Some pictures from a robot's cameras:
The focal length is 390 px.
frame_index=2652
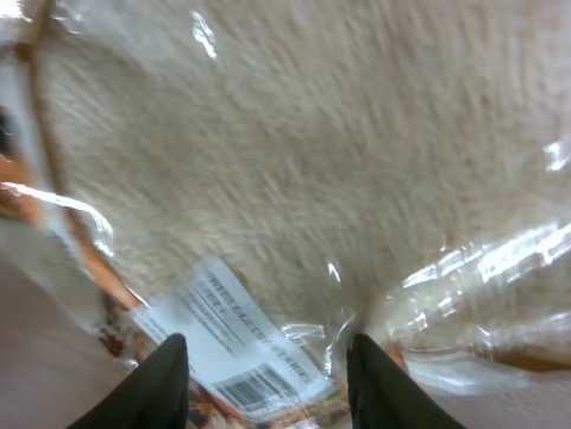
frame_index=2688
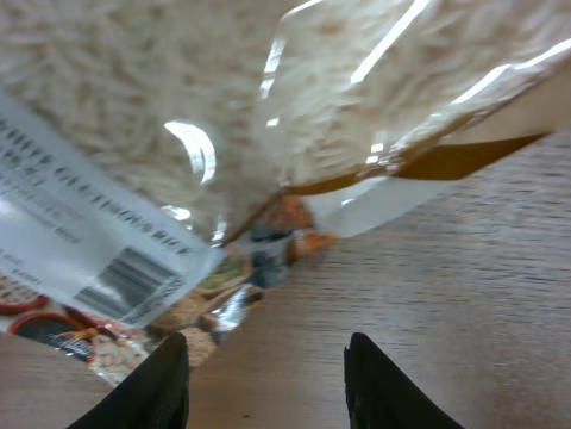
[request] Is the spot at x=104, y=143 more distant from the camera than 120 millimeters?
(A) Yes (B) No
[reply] B
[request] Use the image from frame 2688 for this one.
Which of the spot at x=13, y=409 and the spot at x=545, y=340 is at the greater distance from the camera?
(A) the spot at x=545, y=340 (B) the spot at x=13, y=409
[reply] B
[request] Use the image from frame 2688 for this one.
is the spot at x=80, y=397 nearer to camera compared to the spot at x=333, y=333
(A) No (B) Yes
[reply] A
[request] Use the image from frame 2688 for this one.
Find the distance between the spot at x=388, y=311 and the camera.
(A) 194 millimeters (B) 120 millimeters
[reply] B
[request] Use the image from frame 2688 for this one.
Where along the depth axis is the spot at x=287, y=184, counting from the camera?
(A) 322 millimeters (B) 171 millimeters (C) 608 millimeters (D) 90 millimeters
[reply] D
